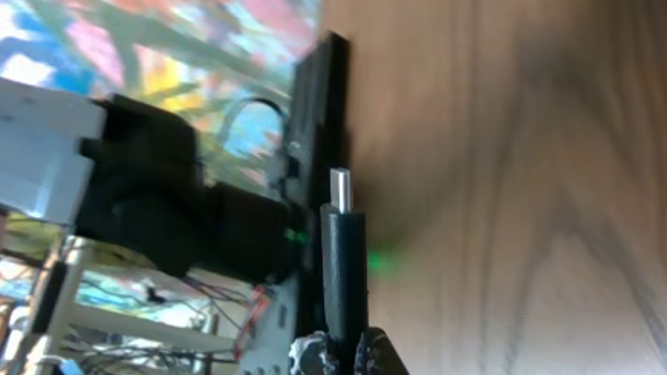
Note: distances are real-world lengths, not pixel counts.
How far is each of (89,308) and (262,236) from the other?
4.061 feet

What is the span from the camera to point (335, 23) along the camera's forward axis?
19.67 inches

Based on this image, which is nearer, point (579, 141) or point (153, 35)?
point (579, 141)

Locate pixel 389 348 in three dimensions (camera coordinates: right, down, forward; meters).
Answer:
(0.010, 0.028, 0.088)

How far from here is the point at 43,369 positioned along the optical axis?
1.199 m

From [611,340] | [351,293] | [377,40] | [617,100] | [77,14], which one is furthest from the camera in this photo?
[77,14]

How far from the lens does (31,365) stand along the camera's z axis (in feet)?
3.998

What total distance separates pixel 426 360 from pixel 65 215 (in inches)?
7.92

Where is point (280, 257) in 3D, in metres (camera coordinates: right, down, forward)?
(-0.036, 0.048, 0.336)

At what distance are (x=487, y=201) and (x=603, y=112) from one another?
0.225 feet

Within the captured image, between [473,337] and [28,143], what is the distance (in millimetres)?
240

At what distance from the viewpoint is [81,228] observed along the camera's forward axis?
264mm

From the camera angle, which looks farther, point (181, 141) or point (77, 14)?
point (77, 14)

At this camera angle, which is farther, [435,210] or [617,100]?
[435,210]

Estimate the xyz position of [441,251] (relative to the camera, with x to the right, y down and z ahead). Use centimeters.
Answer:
(5.9, 3.5, 27.3)

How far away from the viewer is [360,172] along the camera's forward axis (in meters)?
0.370

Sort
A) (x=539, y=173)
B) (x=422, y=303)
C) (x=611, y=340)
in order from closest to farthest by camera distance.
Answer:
1. (x=611, y=340)
2. (x=539, y=173)
3. (x=422, y=303)

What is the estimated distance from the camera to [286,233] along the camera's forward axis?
1.125 ft

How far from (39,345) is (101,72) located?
2.319 feet

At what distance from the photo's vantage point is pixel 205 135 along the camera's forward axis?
1289 millimetres

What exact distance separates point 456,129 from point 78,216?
0.217 m

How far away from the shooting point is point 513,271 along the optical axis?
230 millimetres

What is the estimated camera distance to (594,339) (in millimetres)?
189
